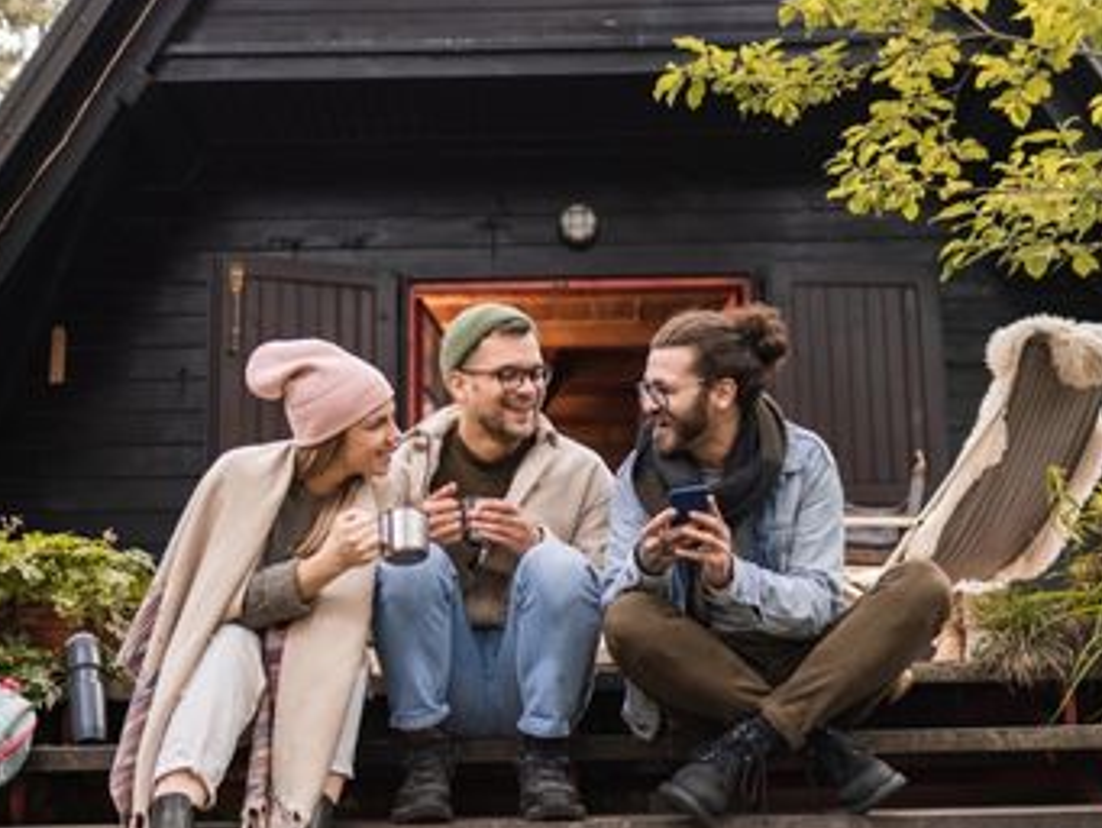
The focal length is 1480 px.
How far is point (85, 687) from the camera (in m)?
3.676
